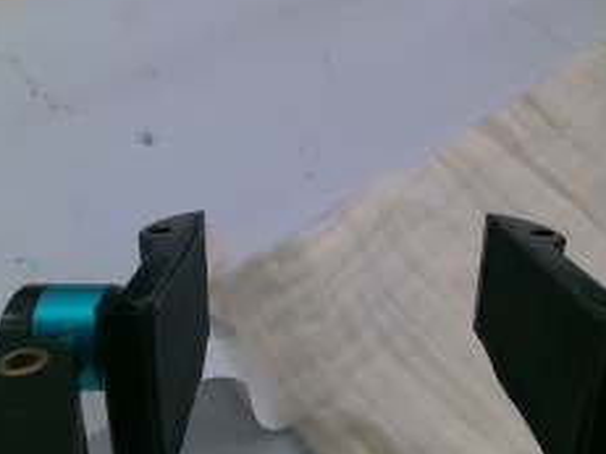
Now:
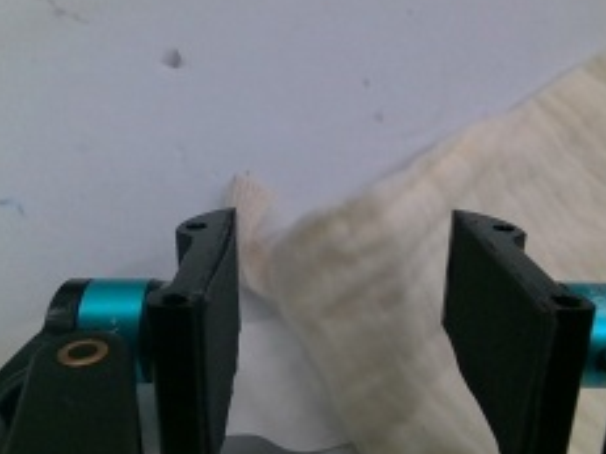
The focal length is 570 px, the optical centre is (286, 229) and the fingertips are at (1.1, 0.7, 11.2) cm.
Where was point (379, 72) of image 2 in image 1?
[309, 139]
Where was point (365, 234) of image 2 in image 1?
[292, 269]
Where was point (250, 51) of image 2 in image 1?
[205, 128]
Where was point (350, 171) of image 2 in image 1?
[287, 221]
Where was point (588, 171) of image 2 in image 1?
[476, 209]
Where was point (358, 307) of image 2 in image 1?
[290, 323]
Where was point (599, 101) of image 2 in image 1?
[485, 152]
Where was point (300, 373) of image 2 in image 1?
[250, 374]
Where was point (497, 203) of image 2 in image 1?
[401, 238]
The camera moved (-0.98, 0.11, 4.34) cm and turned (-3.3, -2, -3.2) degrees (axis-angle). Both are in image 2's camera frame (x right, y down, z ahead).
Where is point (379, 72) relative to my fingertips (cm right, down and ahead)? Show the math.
Match in image 1: (309, 139)
Lens distortion: small
With the camera's turn undone = (309, 139) rotated by (3.3, 2, 3.2) degrees = (335, 107)
Parallax in x = 335 - 379 = -44 px
Pixels from centre = 335 - 286 = 49 px
Depth = (focal length · move right - pixels from centre · move ahead) / parallax = (570 · (-0.98) - 49 · 4.34) / (-44) = (-558.6 - 212.66) / (-44) = -771.26 / (-44) = 17.5 cm
Right of the camera = (x - centre x) · depth / focal length = (379 - 286) · 17.5 / 570 = 2.9 cm
Down from the camera = (y - centre y) · depth / focal length = (72 - 229) · 17.5 / 570 = -4.8 cm
From the fingertips = (right, down, depth) - fingertips = (2.9, -4.8, 17.5) - (1.1, 0.7, 11.2) = (1.8, -5.5, 6.3) cm
Between the fingers? no
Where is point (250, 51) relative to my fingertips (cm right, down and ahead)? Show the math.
Match in image 1: (205, 128)
Lens distortion: small
With the camera's turn undone = (205, 128) rotated by (3.3, 2, 3.2) degrees = (231, 90)
Parallax in y = 90 - 51 = 39 px
Pixels from centre = 90 - 229 = -139 px
Depth = (focal length · move down - pixels from centre · move ahead) / parallax = (570 · 0.11 - (-139) · 4.34) / 39 = (62.7 - (-603.26)) / 39 = 665.96 / 39 = 17.1 cm
Right of the camera = (x - centre x) · depth / focal length = (250 - 286) · 17.1 / 570 = -1.1 cm
Down from the camera = (y - centre y) · depth / focal length = (51 - 229) · 17.1 / 570 = -5.3 cm
From the fingertips = (right, down, depth) - fingertips = (-1.1, -5.3, 17.1) - (1.1, 0.7, 11.2) = (-2.2, -6.0, 5.9) cm
Between the fingers? no
